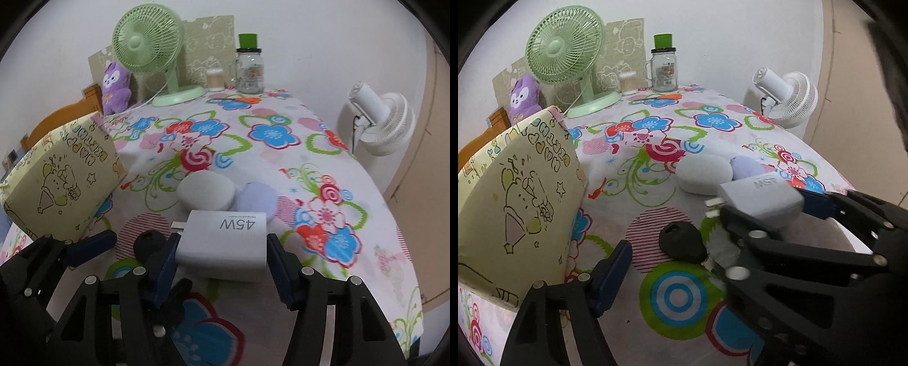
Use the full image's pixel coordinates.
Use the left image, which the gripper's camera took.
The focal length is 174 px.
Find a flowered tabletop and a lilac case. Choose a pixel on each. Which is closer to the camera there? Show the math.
Flowered tabletop: at (281, 158), depth ≈ 20.8 cm
Lilac case: at (257, 198), depth ≈ 15.0 cm
Compare the depths: 15.0 < 20.8
Closer to the camera: lilac case
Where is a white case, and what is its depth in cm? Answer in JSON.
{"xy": [207, 194], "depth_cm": 15.1}
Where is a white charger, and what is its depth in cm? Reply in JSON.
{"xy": [225, 242], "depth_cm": 10.2}
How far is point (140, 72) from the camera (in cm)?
34.9
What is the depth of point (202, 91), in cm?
46.6
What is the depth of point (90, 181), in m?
0.152
